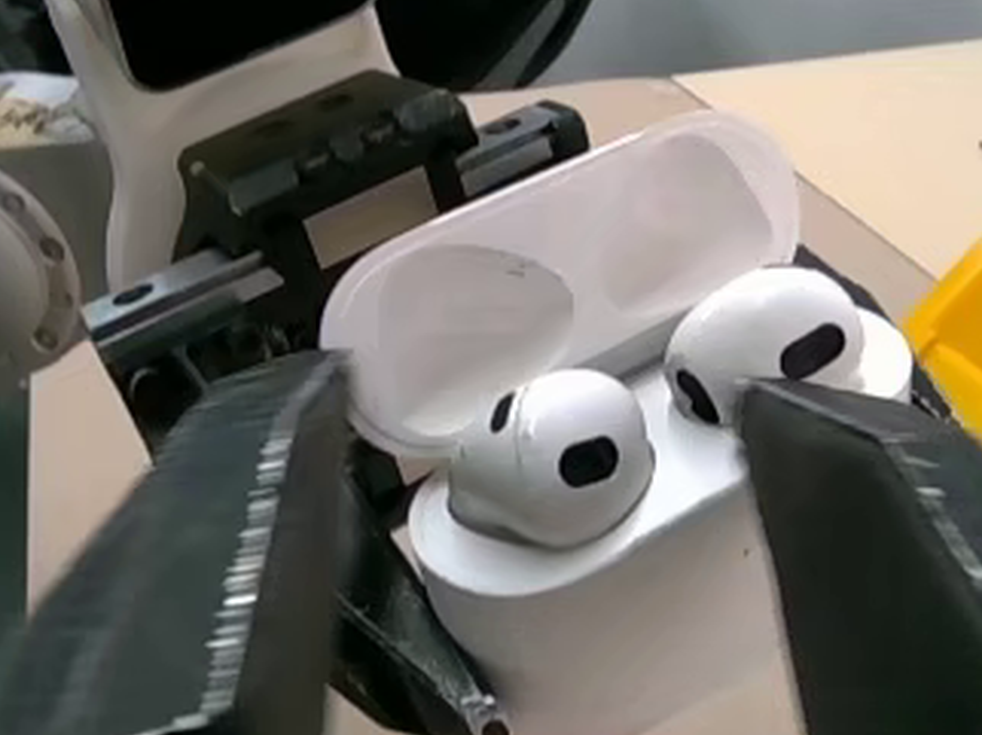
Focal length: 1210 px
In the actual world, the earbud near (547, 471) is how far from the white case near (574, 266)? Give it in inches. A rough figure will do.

1 inch.

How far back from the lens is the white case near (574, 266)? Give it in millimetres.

121 millimetres.

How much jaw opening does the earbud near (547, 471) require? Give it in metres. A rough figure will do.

0.02 metres.

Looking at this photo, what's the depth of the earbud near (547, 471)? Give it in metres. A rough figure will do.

0.11 metres.

